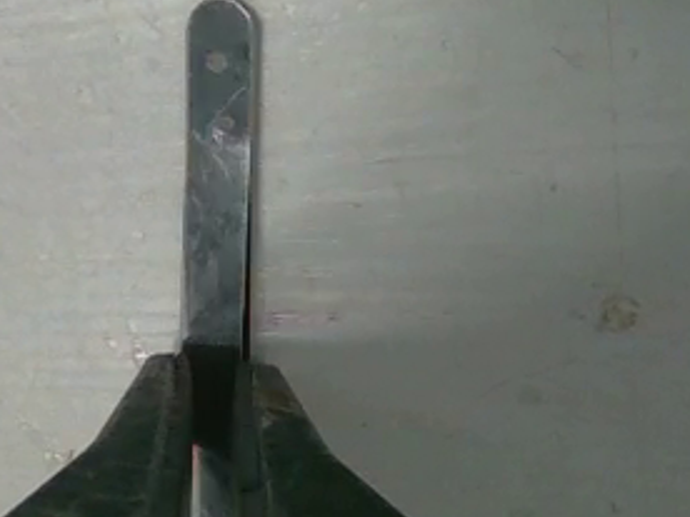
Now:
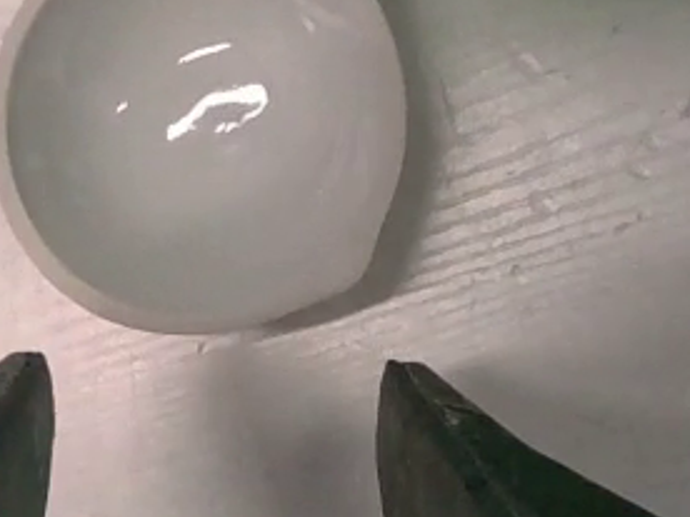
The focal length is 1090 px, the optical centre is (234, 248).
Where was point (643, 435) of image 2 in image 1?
[624, 83]
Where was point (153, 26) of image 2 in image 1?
out of view
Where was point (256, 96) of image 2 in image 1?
out of view
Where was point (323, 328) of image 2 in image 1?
out of view
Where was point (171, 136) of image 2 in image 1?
out of view
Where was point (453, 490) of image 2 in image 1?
on the gripper
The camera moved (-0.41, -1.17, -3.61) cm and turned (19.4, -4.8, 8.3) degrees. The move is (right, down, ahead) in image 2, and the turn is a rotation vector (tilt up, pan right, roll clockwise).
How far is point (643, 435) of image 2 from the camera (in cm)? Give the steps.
Match in image 1: (624, 83)
Lens distortion: small
Corrected for the turn = (624, 83) rotated by (-19.4, 4.8, -8.3) degrees = (728, 392)
Disparity in x = 728 - 643 = 85 px
Pixels from centre = 728 - 234 = 494 px
Depth = (focal length × move right - pixels from centre × move ahead) / disparity = (1090 × (-0.41) - 494 × (-3.61)) / 85 = (-446.9 - (-1783.34)) / 85 = 1336.44 / 85 = 15.7 cm
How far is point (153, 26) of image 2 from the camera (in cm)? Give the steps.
Match in image 1: out of view, so can't triangulate
Depth ≈ 17.5 cm
